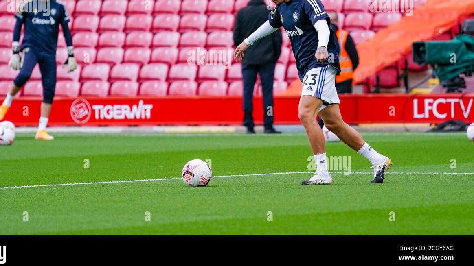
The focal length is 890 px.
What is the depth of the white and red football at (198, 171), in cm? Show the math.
Edges: (181, 173), (211, 173)
True size ≈ 27.0 cm
Size in pixels = 211 - 181 = 30 px
Depth = focal length * true size / size in pixels = 890 * 27.0 / 30 = 801.0 cm
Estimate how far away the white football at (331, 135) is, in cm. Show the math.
Edges: (322, 127), (339, 140)
True size ≈ 33.8 cm
Size in pixels = sqrt((339 - 322)^2 + (140 - 127)^2) = 21 px
Depth = focal length * true size / size in pixels = 890 * 33.8 / 21 = 1432.5 cm
